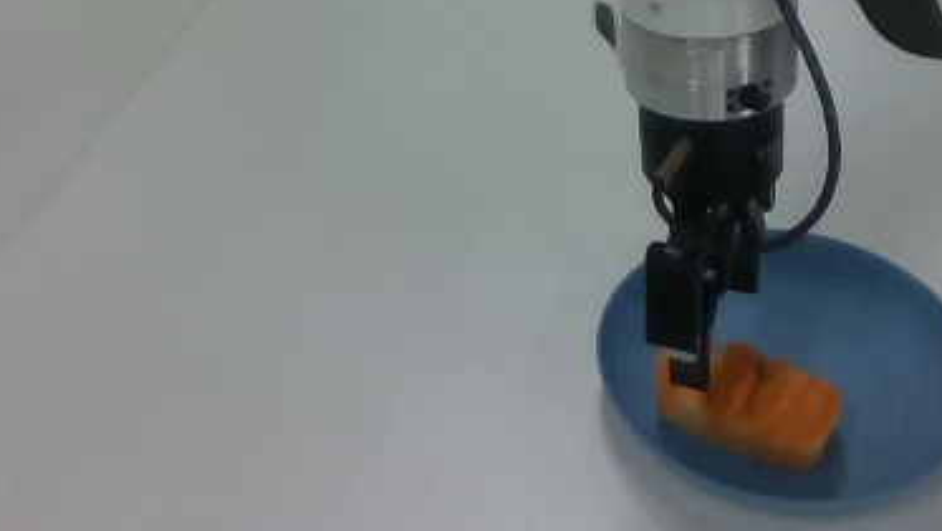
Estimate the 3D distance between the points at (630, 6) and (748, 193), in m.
0.119
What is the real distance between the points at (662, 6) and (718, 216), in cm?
13.3
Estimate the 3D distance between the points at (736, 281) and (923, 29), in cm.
28.8
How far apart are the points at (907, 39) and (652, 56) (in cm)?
12.9
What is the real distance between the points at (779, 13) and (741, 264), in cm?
21.3
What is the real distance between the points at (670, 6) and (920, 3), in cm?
12.6
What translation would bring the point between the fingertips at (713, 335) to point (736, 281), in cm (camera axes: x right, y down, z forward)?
1.9, -2.6, 2.9
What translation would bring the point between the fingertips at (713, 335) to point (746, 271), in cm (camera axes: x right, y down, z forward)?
2.4, -3.3, 2.2
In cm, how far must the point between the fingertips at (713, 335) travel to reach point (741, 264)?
4.8
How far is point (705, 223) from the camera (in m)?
0.798
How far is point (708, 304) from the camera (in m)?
0.813
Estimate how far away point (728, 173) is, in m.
0.781
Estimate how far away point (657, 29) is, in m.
0.751
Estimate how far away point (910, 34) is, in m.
0.669
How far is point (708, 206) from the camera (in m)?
0.792
